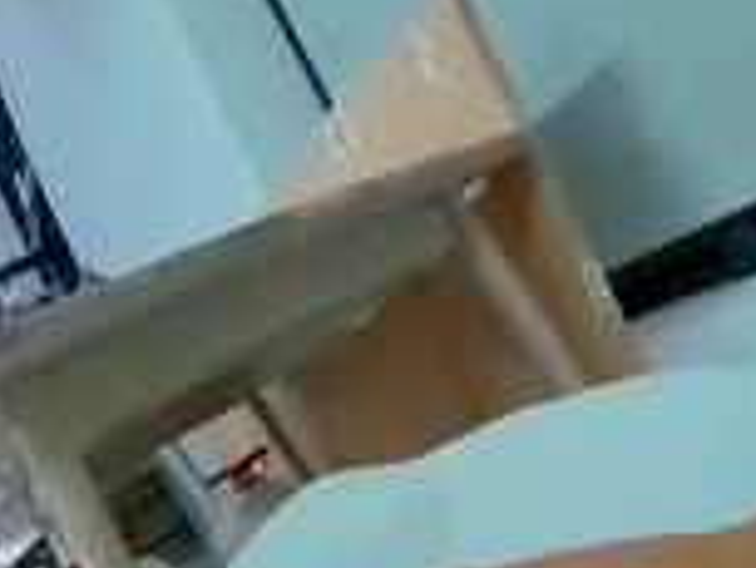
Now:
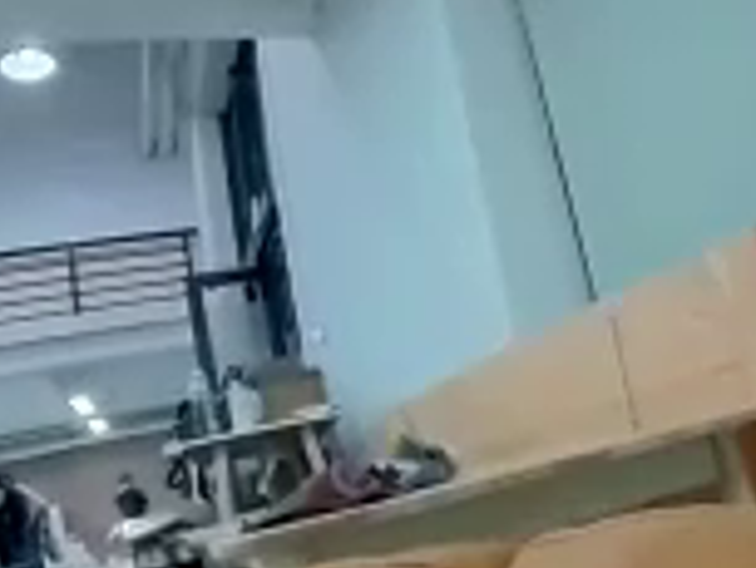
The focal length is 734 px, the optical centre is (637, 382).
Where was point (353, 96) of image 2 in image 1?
[59, 13]
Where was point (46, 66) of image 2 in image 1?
out of view
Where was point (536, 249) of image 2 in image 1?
[271, 105]
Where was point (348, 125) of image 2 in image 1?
[68, 50]
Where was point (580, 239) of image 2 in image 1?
[316, 83]
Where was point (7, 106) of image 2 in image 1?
out of view
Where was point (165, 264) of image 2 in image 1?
out of view
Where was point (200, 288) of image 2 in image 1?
out of view
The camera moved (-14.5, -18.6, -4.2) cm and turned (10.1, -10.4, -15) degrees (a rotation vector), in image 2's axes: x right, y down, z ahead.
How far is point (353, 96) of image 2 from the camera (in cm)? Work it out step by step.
In image 1: (59, 13)
Lens distortion: too large to triangulate
Estimated depth ≈ 246.5 cm
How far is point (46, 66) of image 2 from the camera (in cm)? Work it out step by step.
In image 1: out of view, so can't triangulate
Estimated depth ≈ 519.1 cm
